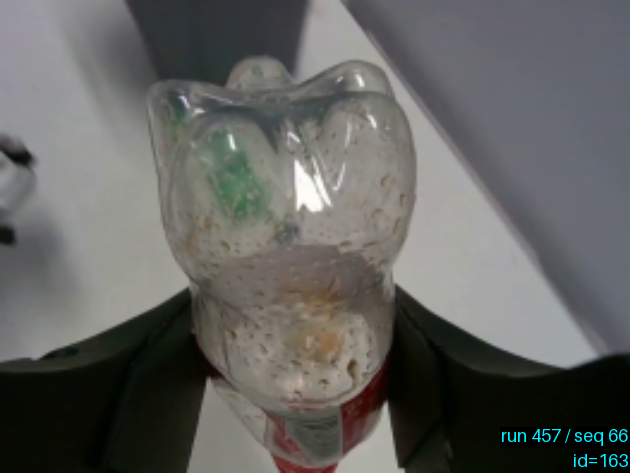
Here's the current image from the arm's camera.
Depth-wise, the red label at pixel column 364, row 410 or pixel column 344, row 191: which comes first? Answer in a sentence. Pixel column 344, row 191 is closer.
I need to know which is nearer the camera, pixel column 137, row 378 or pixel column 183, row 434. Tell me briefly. Should be pixel column 137, row 378.
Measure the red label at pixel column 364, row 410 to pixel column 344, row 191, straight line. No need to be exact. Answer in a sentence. It's about 0.06 m.
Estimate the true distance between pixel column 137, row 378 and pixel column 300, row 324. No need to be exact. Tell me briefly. Around 0.04 m, point to point.
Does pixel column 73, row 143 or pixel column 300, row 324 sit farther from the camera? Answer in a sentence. I'd go with pixel column 73, row 143.
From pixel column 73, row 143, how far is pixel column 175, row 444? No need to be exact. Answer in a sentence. They're about 0.52 m apart.
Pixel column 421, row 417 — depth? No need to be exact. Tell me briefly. Depth: 0.09 m.
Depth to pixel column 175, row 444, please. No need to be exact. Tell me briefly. Roughly 0.10 m from the viewpoint.
